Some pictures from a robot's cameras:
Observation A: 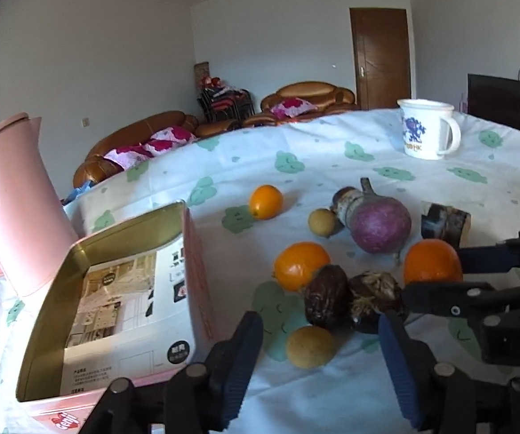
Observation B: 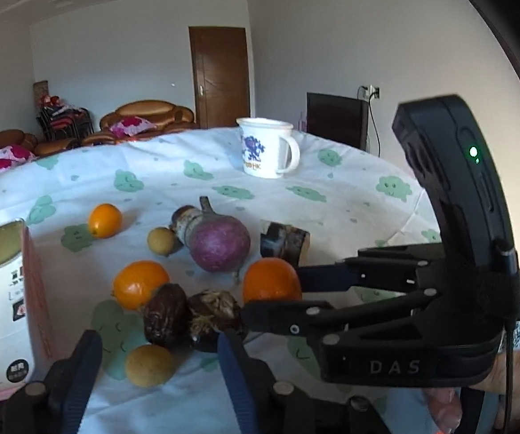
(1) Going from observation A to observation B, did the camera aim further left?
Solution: no
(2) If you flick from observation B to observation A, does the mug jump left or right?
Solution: right
